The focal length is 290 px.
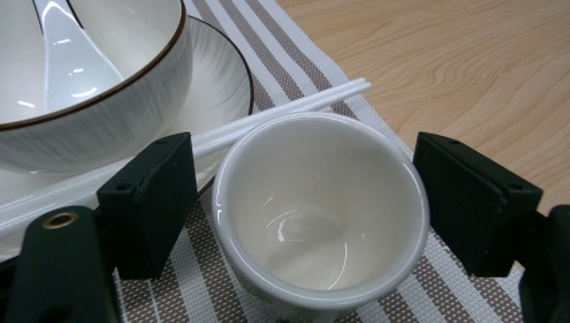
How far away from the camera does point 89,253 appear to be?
0.06 m

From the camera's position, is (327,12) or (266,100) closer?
(266,100)

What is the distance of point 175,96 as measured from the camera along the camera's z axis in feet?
0.42

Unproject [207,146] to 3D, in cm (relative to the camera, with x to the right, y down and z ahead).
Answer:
(-3.4, -0.7, 13.2)

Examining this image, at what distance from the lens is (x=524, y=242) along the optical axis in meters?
0.07

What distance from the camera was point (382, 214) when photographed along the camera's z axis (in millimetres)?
98

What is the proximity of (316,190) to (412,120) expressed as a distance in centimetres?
11.5

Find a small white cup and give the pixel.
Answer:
(323, 207)

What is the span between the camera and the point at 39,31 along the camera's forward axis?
149 millimetres

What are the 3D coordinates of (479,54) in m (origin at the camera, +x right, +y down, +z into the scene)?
(0.163, -0.089, 0.240)

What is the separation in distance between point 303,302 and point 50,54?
0.17m

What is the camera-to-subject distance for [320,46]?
23.8cm

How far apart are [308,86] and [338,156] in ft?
0.39

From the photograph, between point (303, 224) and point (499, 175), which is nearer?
point (499, 175)

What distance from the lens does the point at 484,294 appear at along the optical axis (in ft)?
0.45

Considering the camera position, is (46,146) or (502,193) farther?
(46,146)

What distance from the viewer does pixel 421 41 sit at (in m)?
0.25

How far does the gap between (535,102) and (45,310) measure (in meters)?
0.28
